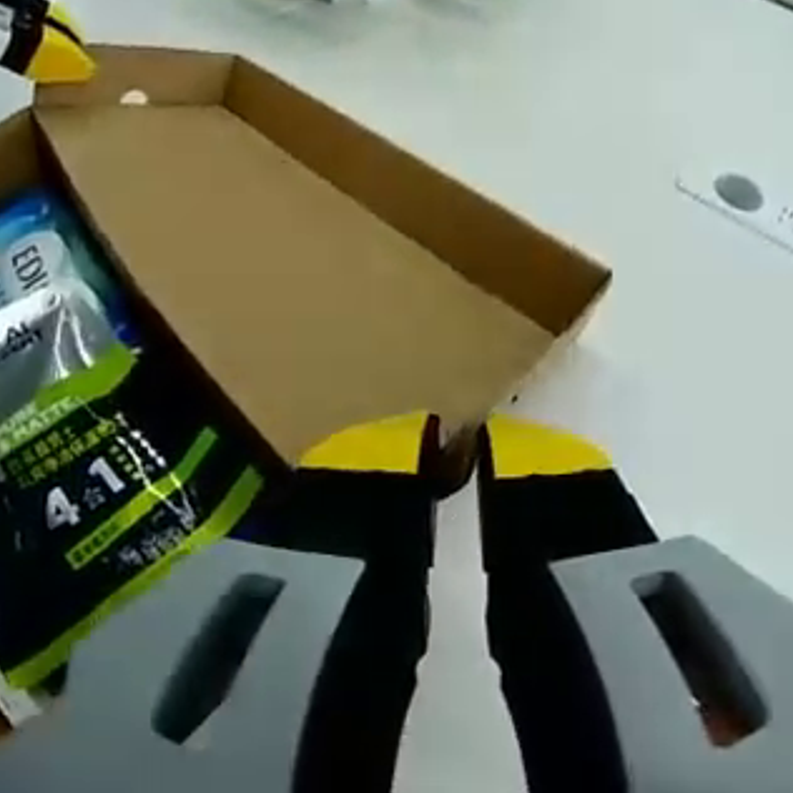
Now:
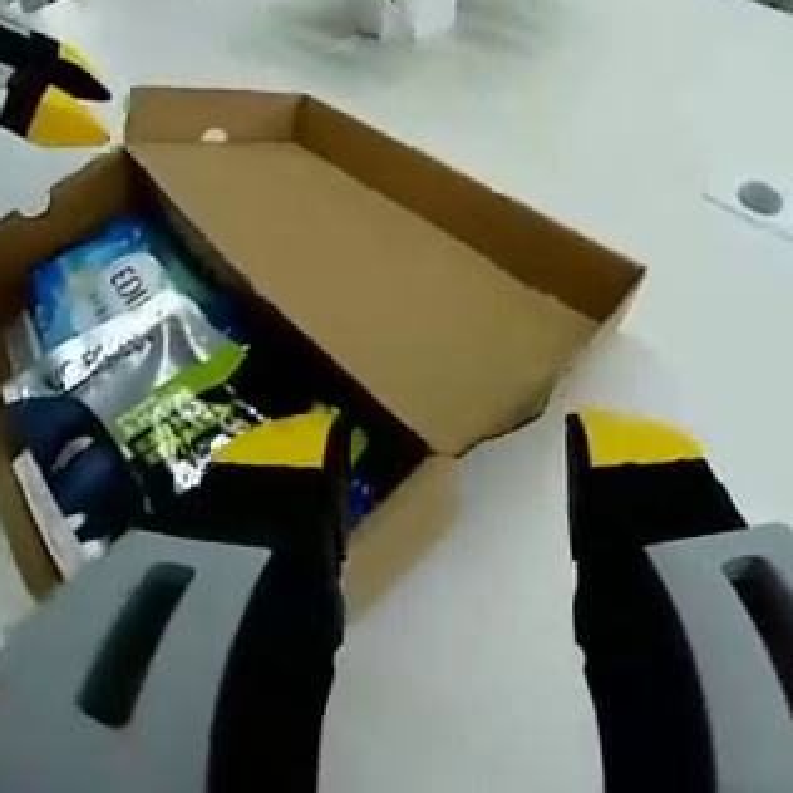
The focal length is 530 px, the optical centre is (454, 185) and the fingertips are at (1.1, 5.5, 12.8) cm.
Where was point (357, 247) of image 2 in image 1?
[273, 232]
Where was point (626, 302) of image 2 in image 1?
[587, 311]
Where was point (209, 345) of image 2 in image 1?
[97, 346]
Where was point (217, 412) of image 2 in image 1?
[98, 430]
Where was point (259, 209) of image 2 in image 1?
[165, 184]
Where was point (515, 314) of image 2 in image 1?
[456, 322]
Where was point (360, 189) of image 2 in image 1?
[288, 163]
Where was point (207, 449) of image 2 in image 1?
[86, 475]
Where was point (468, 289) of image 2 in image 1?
[405, 288]
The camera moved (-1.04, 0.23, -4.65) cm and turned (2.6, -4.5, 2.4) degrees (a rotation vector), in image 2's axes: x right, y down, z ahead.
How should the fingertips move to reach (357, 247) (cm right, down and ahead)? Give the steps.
Match in image 1: (273, 232)
Lens distortion: too large to triangulate
Depth ≈ 28.3 cm
Right of the camera ≈ -5.3 cm
Down from the camera ≈ 3.4 cm
Offset = (right, down, depth) − fingertips = (-5.3, 3.4, 28.3) − (1.1, 5.5, 12.8) = (-6.4, -2.1, 15.5) cm
Would closing now pinch that exact spot? no
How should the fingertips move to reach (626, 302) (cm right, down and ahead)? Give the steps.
Match in image 1: (587, 311)
Lens distortion: small
With the camera's turn undone = (587, 311) rotated by (-2.6, 4.5, -2.4) degrees = (640, 333)
Shift in y = 333 − 302 = 31 px
Pixels from centre = 333 − 185 = 148 px
Depth = (focal length × move down − pixels from centre × move ahead) ÷ shift = (530 × 0.23 − 148 × (-4.65)) ÷ 31 = (121.9 − (-688.2)) ÷ 31 = 810.1 ÷ 31 = 26.1 cm
Right of the camera ≈ 8.9 cm
Down from the camera ≈ 6.1 cm
Offset = (right, down, depth) − fingertips = (8.9, 6.1, 26.1) − (1.1, 5.5, 12.8) = (7.8, 0.6, 13.3) cm
Would closing now pinch that exact spot? no
